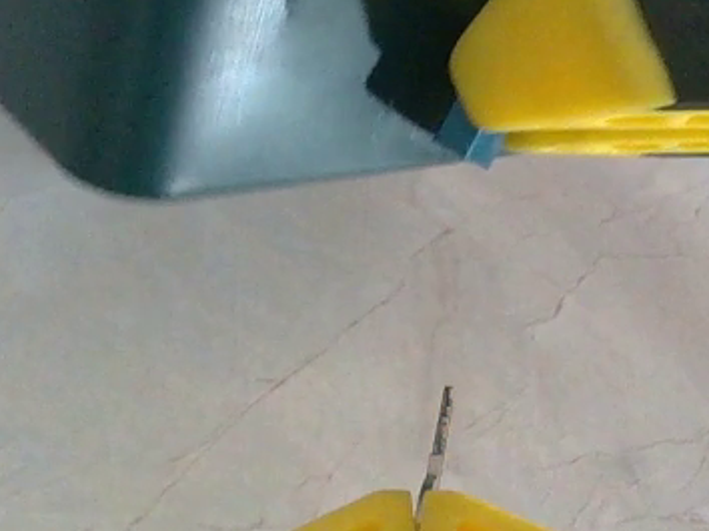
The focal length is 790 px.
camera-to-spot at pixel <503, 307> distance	284mm
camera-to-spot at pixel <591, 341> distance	300mm
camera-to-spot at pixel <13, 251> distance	204mm
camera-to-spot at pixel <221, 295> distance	228mm
